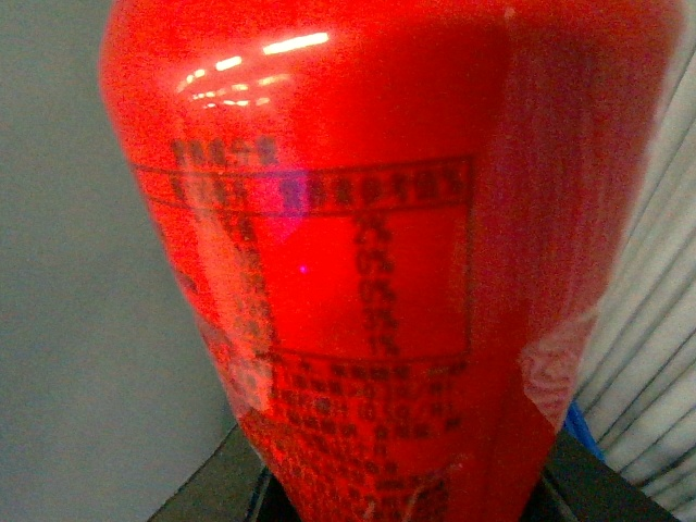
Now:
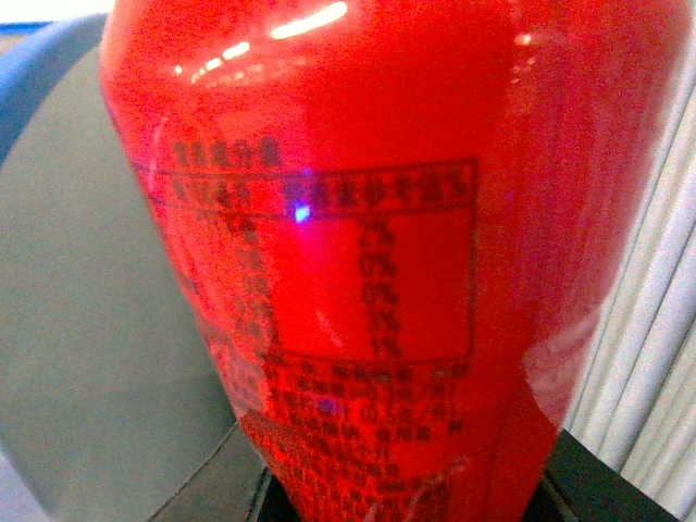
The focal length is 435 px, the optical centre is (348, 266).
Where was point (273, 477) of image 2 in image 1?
on the gripper
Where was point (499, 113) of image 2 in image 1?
moved
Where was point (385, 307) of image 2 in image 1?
moved
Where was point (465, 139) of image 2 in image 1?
moved
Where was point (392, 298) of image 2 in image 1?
moved
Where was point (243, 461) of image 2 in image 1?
on the gripper
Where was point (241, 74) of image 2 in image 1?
moved
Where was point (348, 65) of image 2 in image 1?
moved
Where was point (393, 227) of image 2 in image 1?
moved
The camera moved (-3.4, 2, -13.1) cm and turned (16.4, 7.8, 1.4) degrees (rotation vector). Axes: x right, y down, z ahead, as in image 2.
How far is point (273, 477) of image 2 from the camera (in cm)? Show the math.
In image 1: it moves with the camera, so can't triangulate
Depth by eye ~ 6.7 cm
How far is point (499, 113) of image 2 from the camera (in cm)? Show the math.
In image 1: it moved, so can't triangulate
Depth by eye ~ 4.6 cm
